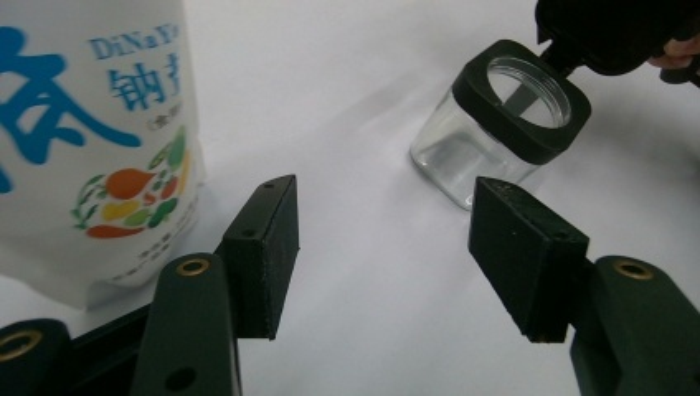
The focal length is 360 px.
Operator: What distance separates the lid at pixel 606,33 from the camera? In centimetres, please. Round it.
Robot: The lid at pixel 606,33 is at a depth of 21 centimetres.
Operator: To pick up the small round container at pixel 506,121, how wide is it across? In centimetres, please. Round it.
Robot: The estimated width of the small round container at pixel 506,121 is 7 centimetres.
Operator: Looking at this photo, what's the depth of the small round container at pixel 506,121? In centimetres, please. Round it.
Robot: In this image, the depth of the small round container at pixel 506,121 is roughly 19 centimetres.
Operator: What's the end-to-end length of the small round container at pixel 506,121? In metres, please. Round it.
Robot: The real-world length of the small round container at pixel 506,121 comes to approximately 0.10 metres.
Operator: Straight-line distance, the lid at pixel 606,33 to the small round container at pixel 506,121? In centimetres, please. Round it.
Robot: The distance separating the lid at pixel 606,33 and the small round container at pixel 506,121 is roughly 9 centimetres.
